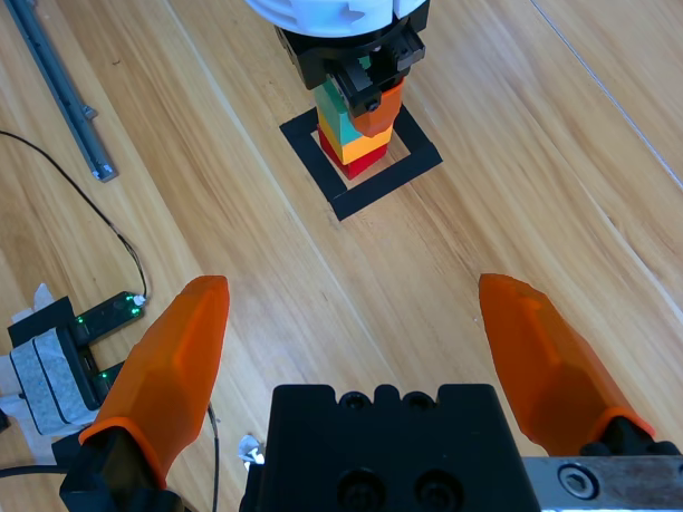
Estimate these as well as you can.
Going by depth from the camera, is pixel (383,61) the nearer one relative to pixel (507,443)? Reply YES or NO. NO
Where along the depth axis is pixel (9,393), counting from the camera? about 346 millimeters
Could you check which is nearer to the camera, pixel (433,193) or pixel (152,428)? pixel (152,428)
